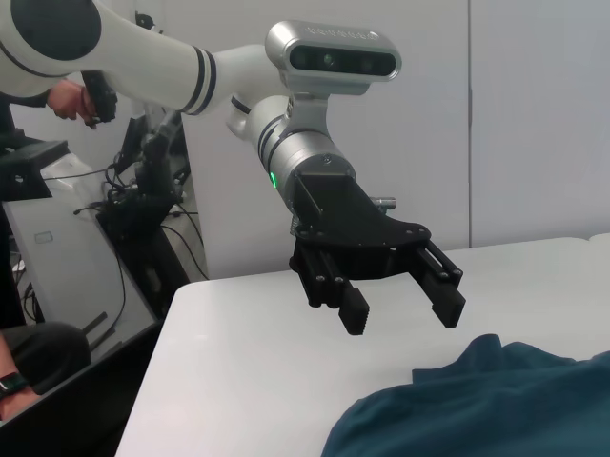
Report the depth value at the spot at pixel 358,147. (in cm) Just the number.
Answer: 80.2
Would you say the spot at pixel 121,308 sits under 380 centimeters away from the camera? (yes/no)
Answer: Yes
please estimate depth for the spot at pixel 368,270
(in cm) Just the number.
Answer: 37.6
Could you estimate how far the spot at pixel 56,292 is from the camera? (in cm) Just the number.
Answer: 162.2
Which one is closer up, the spot at pixel 72,261 or the spot at pixel 477,183?
Answer: spot at pixel 477,183
How far from the spot at pixel 72,261 is the spot at pixel 368,270? (in cm) Just the number.
Answer: 140.9
So how far away from us is the spot at pixel 587,92 in this picture? (in cm) Just the number.
Answer: 80.4
